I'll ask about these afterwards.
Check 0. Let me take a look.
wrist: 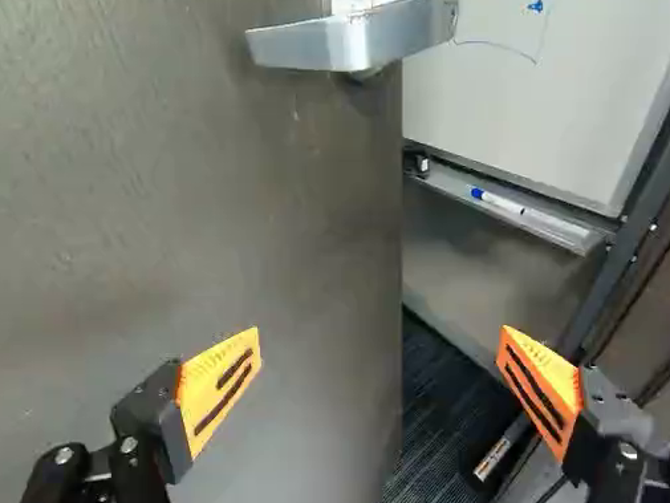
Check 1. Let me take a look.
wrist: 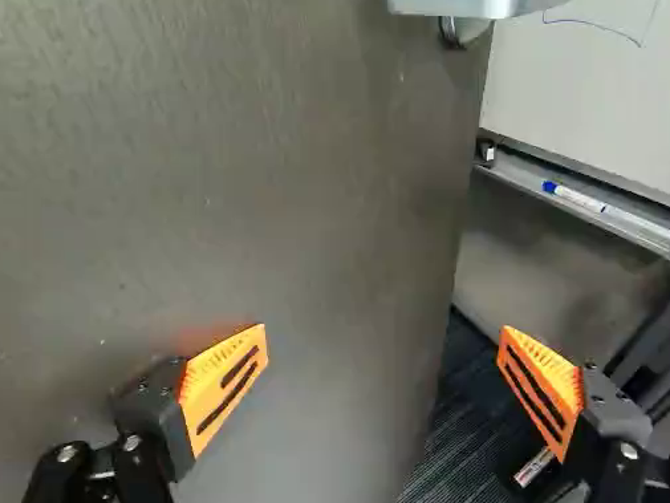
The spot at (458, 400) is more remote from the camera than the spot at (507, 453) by 133 mm.
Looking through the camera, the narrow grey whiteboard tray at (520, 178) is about 640 mm away.
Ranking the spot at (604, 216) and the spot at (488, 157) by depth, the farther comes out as the spot at (488, 157).
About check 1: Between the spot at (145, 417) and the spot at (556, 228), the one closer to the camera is the spot at (145, 417).
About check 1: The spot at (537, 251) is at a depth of 831 mm.
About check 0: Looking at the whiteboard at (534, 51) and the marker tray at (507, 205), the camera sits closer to the whiteboard.
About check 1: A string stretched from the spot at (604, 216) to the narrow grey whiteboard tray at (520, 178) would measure 185 mm.
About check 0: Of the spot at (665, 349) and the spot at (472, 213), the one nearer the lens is the spot at (665, 349).
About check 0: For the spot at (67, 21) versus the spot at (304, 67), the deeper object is the spot at (304, 67).
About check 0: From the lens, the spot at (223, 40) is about 164 mm away.
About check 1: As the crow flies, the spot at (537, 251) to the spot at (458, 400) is 523 mm.
